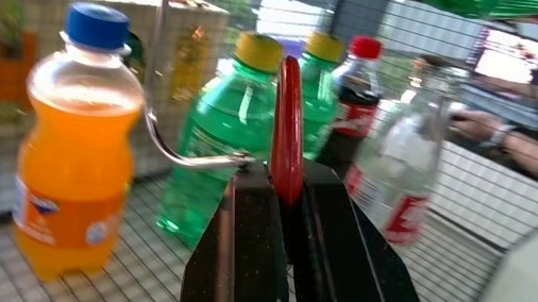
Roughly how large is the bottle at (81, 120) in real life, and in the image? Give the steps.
Physical span ≈ 15.2 cm
Edge pixels: (64, 272), (95, 4)
Apparent span = √((95 - 64)² + (272 - 4)²) = 270 px
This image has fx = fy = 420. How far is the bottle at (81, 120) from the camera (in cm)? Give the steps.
Depth = focal length × physical span / apparent span = 420 × 15.2 / 270 = 23.6 cm
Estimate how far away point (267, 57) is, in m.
0.257
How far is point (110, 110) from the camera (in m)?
0.209
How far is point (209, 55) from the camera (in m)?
0.464
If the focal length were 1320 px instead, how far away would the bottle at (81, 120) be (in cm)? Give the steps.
Depth = focal length × physical span / apparent span = 1320 × 15.2 / 270 = 74.3 cm
